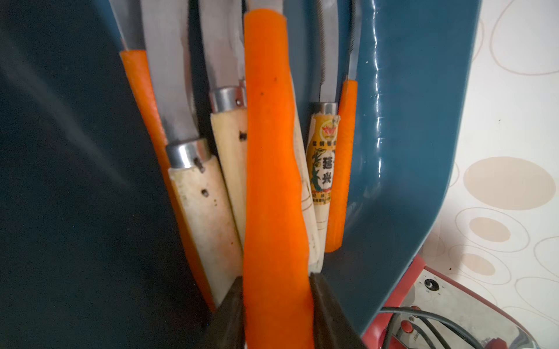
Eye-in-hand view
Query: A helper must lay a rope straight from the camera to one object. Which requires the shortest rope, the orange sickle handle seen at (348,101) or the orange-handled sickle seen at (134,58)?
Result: the orange-handled sickle
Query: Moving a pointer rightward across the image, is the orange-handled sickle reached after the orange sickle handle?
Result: no
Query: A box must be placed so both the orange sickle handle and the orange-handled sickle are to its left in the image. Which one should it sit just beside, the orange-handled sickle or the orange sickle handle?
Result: the orange sickle handle
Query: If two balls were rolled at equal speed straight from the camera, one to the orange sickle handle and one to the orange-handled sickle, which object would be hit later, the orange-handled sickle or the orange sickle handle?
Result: the orange sickle handle
